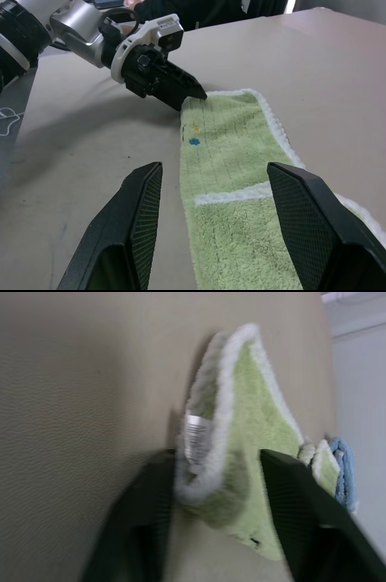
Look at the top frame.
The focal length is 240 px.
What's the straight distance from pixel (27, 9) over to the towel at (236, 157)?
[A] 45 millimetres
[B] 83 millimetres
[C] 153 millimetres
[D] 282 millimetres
D
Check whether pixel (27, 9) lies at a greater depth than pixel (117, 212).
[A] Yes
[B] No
A
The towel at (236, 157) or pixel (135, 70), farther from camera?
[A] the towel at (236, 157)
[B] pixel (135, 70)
B
